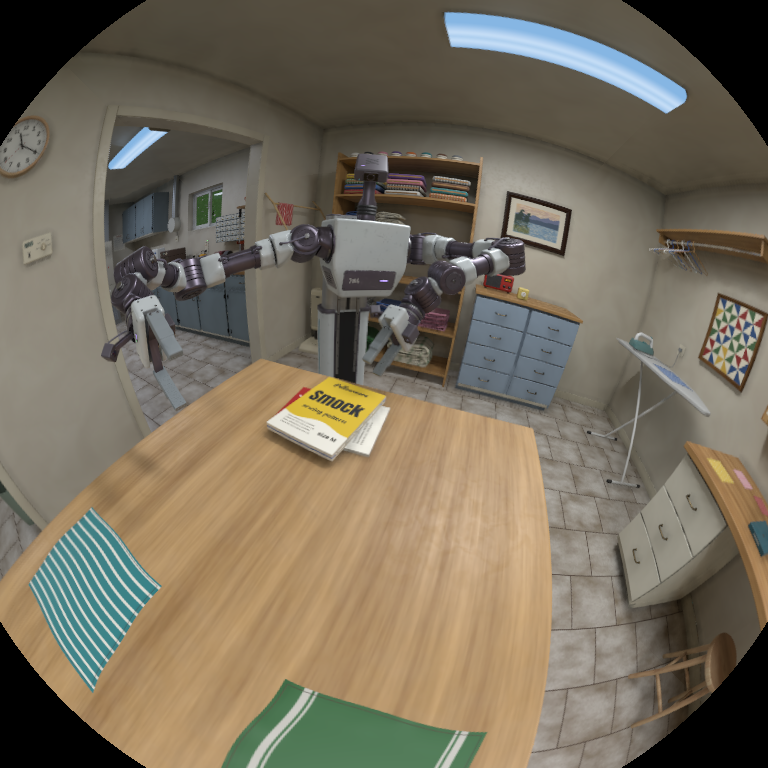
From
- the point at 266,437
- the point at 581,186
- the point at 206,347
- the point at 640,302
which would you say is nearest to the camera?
the point at 266,437

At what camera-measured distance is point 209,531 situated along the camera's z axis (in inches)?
11.16

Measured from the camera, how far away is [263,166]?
152.9cm

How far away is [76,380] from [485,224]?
123.64 inches

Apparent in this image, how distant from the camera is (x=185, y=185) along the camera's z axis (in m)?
2.630

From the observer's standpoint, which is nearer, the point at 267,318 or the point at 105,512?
the point at 105,512

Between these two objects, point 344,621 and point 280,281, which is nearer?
point 344,621

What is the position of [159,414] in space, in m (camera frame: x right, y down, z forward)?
(-1.784, 0.242, 1.639)

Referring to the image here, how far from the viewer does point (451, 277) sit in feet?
1.937

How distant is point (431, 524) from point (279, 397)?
1.375 feet

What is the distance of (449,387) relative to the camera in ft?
8.063

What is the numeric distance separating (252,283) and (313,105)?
1.725 m

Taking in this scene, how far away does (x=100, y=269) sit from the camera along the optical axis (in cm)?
74.5

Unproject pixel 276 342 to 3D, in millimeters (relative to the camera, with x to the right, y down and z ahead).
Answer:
(-1066, -412, 2536)

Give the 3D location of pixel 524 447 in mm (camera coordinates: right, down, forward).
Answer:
(295, 133, 508)

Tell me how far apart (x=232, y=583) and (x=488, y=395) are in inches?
95.78

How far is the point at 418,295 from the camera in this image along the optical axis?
61.0 centimetres

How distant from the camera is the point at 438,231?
86.43 inches

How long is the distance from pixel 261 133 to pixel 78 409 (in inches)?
89.05

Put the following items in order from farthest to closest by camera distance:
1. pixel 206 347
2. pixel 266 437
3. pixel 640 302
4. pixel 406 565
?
pixel 206 347
pixel 640 302
pixel 266 437
pixel 406 565

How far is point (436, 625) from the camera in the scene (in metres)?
0.220

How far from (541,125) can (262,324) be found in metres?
2.980

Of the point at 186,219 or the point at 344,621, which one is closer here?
the point at 344,621
